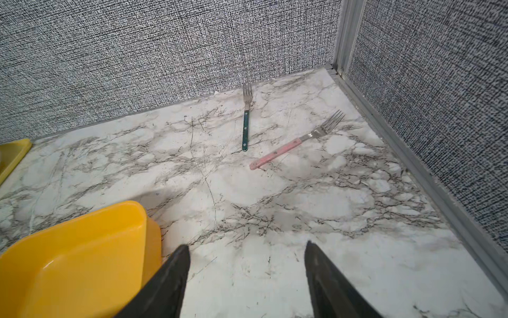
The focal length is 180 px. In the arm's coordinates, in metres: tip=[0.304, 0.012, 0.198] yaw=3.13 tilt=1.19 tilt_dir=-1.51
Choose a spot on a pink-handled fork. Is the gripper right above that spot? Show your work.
Pink-handled fork: pixel (323, 129)
Where the gripper would land: (271, 295)
Offset right in the picture ≈ 0.135 m
Offset up in the picture ≈ 0.269 m
Picture right, in the arm's axes = (cos(yaw), sin(yaw)) = (cos(3.13), sin(3.13)) = (-1.000, 0.012)
Picture up, in the arm's axes = (-sin(yaw), cos(yaw)) = (-0.012, -1.000)
Move = offset right · picture right + offset up · picture up = 0.135 · (-1.000, 0.012) + 0.269 · (-0.012, -1.000) = (-0.138, -0.267) m
New position = tip + move = (0.304, 0.012) + (-0.138, -0.267) = (0.166, -0.255) m
Distance to move = √((-0.138)² + (-0.267)²) = 0.301 m
Lined up (within 0.02 m)? 0.301 ≥ 0.02, so no
